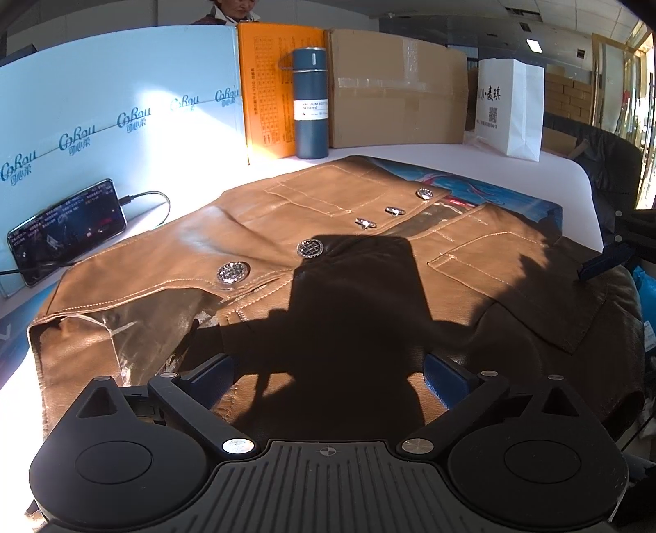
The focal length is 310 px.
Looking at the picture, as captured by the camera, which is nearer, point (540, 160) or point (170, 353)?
point (170, 353)

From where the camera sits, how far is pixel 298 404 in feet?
0.445

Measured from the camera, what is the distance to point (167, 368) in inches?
5.71

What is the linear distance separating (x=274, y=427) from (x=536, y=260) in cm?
23.9

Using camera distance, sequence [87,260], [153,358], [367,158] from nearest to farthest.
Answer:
1. [153,358]
2. [87,260]
3. [367,158]

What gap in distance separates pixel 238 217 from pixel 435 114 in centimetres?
62.0

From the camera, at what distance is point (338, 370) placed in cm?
14.9

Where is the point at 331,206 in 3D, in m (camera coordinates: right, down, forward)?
(0.003, -0.079, 0.314)

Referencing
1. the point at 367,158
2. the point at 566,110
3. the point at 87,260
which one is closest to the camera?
the point at 87,260

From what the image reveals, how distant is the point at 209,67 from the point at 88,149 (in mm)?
229

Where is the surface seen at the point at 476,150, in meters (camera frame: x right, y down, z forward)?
(0.369, -0.328, 0.652)

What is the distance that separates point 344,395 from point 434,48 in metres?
0.792

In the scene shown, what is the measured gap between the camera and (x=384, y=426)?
0.125 m

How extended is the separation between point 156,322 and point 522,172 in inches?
25.72

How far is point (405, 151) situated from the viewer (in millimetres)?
608

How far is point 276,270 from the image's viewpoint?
0.681 ft

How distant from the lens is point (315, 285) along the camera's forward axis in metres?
0.193

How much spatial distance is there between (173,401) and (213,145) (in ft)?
1.537

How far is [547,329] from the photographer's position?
15.6 cm

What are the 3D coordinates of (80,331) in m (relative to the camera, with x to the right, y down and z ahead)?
(-0.182, 0.036, 0.167)

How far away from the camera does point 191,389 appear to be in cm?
9.2

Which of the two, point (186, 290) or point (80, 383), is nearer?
point (80, 383)

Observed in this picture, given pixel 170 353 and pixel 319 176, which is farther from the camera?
pixel 319 176
